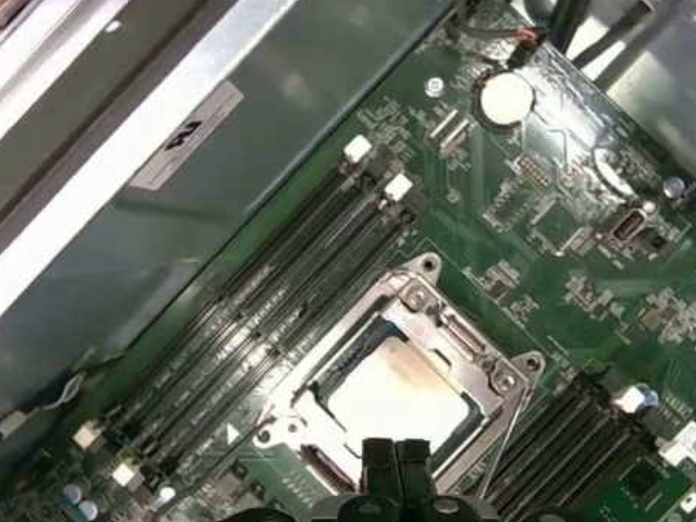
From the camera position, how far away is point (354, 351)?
238 mm

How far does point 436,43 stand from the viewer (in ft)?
0.772

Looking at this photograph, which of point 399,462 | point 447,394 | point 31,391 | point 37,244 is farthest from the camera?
point 447,394

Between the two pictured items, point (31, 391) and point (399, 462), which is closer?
point (399, 462)

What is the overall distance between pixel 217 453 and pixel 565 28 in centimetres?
22.0

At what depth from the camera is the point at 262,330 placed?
24.1cm

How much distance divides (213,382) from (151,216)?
0.109 m

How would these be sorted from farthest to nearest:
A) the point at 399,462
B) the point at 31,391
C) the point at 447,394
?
the point at 447,394 > the point at 31,391 > the point at 399,462

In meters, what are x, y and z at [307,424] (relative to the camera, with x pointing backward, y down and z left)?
(-0.240, 0.063, 0.016)

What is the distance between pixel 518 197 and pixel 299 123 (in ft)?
0.305

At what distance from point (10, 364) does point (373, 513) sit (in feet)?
0.331

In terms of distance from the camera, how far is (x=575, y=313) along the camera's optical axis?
0.237 meters

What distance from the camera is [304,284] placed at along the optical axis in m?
0.240

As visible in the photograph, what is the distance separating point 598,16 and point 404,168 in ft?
0.351

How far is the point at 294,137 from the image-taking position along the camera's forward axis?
0.206m

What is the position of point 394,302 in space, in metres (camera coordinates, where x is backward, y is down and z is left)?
(-0.234, 0.016, -0.018)

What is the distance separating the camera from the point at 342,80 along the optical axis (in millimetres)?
197

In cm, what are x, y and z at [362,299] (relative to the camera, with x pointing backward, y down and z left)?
(-23.9, 1.5, -0.6)

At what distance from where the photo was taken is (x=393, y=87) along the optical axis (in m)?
0.236

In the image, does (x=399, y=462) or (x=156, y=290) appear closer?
(x=399, y=462)

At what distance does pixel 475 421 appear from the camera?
23.5 cm

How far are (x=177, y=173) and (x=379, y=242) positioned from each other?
0.107 m
